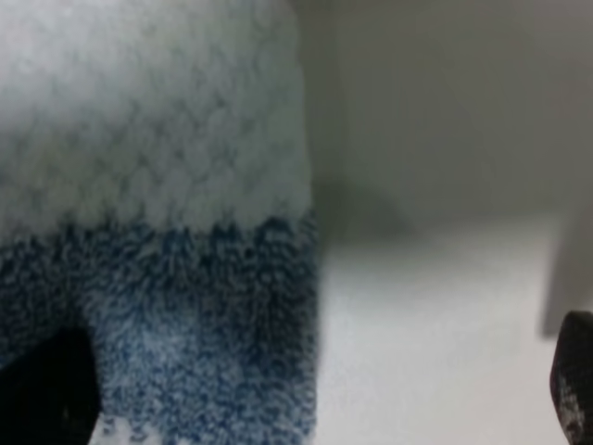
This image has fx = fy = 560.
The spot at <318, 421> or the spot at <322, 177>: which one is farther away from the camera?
the spot at <318, 421>

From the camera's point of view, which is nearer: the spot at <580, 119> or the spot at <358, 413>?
the spot at <580, 119>

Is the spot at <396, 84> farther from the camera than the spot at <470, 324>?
nope

